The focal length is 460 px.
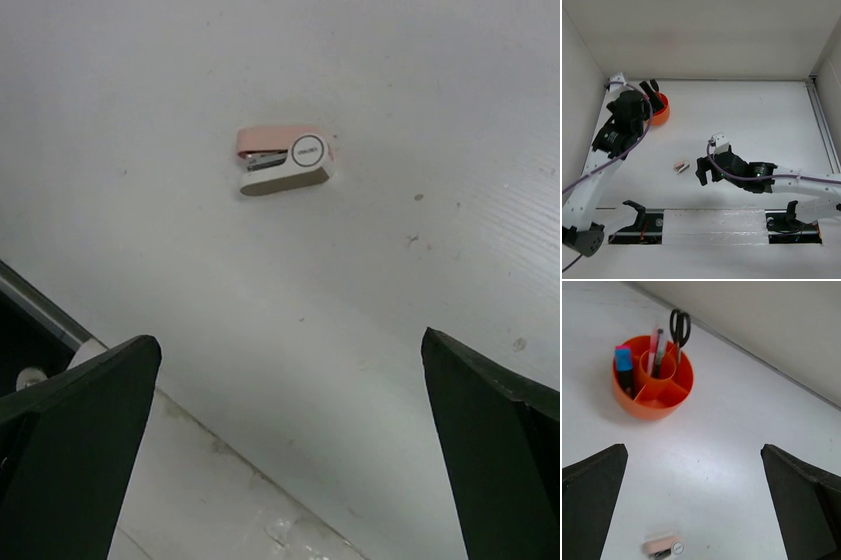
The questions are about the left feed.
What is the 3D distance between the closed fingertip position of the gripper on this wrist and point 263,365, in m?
0.17

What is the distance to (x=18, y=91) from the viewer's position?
0.40m

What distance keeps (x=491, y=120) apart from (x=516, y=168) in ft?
0.11

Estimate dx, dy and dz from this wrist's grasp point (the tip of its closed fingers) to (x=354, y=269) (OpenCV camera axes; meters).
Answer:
(0.045, -0.027, 0.149)

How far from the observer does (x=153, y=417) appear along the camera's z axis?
1.085 feet

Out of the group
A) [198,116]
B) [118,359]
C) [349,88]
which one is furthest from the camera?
[198,116]

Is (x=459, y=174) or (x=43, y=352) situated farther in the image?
(x=43, y=352)

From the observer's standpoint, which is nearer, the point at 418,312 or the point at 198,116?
the point at 418,312

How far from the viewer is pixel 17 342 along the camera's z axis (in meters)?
0.37

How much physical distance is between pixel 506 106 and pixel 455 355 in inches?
8.97

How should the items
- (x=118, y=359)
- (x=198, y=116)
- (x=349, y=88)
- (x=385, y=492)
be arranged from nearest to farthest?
(x=118, y=359)
(x=385, y=492)
(x=349, y=88)
(x=198, y=116)

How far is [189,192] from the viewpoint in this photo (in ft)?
1.12

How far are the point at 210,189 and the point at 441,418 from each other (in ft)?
0.83

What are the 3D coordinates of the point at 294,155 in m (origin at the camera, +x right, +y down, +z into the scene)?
(0.009, -0.078, 0.290)

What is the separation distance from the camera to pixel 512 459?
8.2 cm

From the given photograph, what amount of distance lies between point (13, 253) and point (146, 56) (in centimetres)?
19.1

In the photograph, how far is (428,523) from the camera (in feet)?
0.88

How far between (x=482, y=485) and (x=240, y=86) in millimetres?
311

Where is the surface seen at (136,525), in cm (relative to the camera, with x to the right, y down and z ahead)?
(-10.1, 17.3, 32.7)

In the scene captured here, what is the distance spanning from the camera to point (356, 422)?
288mm

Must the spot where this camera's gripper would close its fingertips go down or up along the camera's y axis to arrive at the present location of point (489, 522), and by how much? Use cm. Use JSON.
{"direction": "down", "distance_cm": 3.1}

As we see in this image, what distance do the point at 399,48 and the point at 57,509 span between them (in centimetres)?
31.5

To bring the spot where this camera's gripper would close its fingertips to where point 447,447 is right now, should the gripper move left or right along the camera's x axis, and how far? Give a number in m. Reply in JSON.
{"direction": "right", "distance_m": 0.042}

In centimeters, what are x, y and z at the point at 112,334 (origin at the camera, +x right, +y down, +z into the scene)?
(-12.4, 4.0, 34.9)

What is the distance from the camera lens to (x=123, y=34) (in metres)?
0.37

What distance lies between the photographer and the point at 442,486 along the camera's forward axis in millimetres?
269

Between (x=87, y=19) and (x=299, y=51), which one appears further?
(x=87, y=19)
